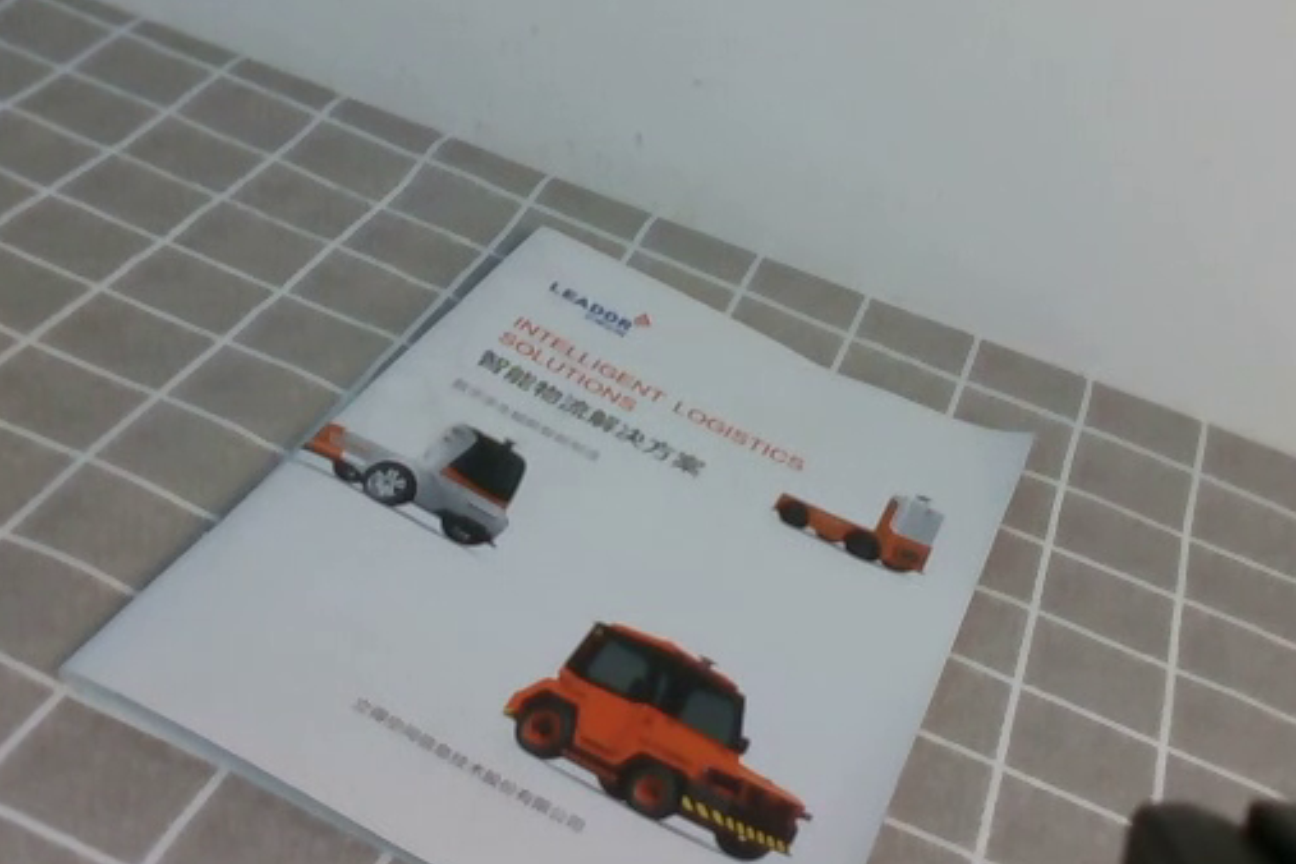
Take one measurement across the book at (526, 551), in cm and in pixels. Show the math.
Actual span ≈ 21.9 cm
Edges: (307, 437), (909, 752)
Span in pixels = √((909 − 307)² + (752 − 437)²) = 679 px
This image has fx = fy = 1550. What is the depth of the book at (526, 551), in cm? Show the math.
Depth = focal length × actual span / span in pixels = 1550 × 21.9 / 679 = 50.0 cm
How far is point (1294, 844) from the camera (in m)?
0.106
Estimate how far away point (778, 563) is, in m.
0.524
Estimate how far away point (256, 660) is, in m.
0.438
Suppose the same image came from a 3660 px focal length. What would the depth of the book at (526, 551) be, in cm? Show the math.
Depth = focal length × actual span / span in pixels = 3660 × 21.9 / 679 = 118.0 cm
